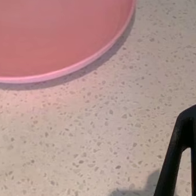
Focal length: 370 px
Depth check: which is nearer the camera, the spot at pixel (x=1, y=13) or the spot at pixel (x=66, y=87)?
the spot at pixel (x=66, y=87)

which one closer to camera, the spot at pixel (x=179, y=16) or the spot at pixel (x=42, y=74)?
the spot at pixel (x=42, y=74)

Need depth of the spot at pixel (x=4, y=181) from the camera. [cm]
30 centimetres

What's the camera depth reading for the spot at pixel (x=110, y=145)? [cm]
31 centimetres

